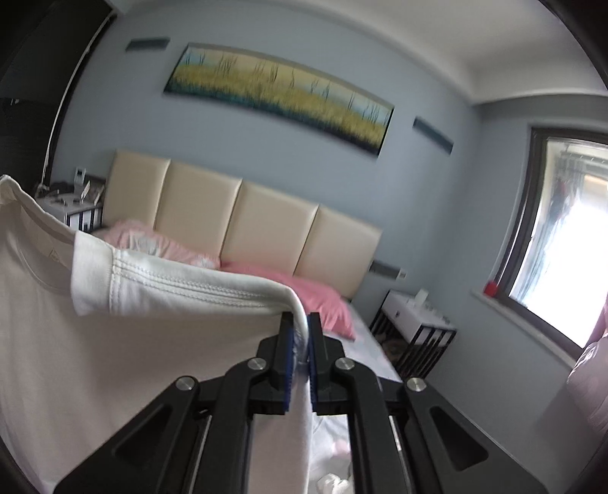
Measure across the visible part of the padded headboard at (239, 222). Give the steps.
Physical size: about 47.3 cm
Edge pixels: (228, 260), (251, 182)
Apparent size = sqrt((251 - 228)^2 + (260 - 182)^2) = 81 px
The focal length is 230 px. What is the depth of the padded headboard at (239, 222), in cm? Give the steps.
Distance from the camera = focal length * physical size / apparent size = 230 * 47.3 / 81 = 134.3 cm
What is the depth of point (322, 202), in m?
1.403
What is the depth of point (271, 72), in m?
1.092
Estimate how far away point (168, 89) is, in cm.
101.3
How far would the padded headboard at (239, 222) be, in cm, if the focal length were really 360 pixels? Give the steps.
Distance from the camera = focal length * physical size / apparent size = 360 * 47.3 / 81 = 210.2 cm
